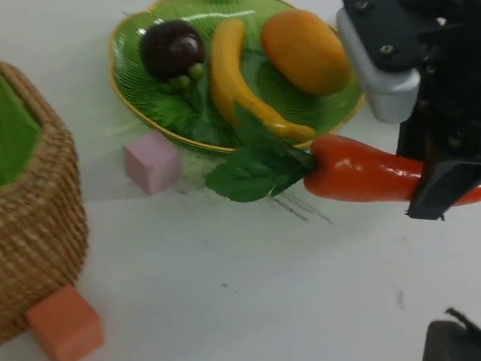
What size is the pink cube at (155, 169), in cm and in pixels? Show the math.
Actual span ≈ 4.8 cm
Opposite edges: (140, 137), (165, 188)
Span in pixels = √((165 - 140)² + (188 - 137)²) = 57 px
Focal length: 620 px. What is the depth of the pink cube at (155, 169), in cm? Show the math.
Depth = focal length × actual span / span in pixels = 620 × 4.8 / 57 = 52.2 cm
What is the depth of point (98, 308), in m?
0.46
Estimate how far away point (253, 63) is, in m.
0.63
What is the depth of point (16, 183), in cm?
36.4
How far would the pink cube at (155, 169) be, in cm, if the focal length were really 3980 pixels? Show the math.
Depth = focal length × actual span / span in pixels = 3980 × 4.8 / 57 = 335.2 cm
